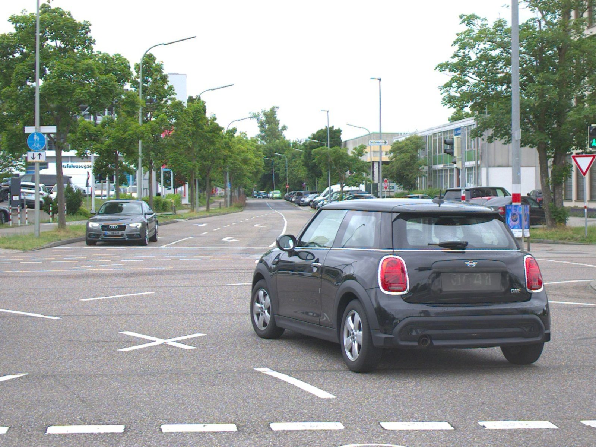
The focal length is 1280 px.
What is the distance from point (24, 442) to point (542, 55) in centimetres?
4032

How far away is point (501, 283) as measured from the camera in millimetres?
10126

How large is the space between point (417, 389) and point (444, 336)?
18.0 inches

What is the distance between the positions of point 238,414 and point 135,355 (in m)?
3.21

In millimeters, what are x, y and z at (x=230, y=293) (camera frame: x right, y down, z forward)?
(-955, 975, 17953)

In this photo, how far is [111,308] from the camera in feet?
51.5

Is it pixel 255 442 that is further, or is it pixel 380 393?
pixel 380 393

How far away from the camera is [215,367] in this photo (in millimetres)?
10920

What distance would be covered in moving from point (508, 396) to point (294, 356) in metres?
2.63

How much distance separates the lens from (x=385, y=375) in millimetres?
10123

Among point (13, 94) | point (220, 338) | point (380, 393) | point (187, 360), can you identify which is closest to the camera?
point (380, 393)

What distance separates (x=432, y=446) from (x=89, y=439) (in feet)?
6.89

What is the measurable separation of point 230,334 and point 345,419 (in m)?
4.80

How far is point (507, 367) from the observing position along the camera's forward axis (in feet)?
35.7

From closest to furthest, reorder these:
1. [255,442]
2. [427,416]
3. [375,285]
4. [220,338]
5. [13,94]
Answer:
[255,442] → [427,416] → [375,285] → [220,338] → [13,94]

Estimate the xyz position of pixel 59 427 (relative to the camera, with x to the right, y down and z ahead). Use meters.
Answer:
(-1.55, 1.32, 8.32)

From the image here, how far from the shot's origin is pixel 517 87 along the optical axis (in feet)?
151

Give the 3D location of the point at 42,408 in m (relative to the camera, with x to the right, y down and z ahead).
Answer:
(-1.78, 1.28, 8.94)

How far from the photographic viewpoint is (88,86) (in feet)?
138

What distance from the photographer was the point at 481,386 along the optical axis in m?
9.96

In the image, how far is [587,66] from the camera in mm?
43906

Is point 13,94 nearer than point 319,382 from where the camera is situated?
No

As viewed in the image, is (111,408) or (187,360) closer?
(111,408)
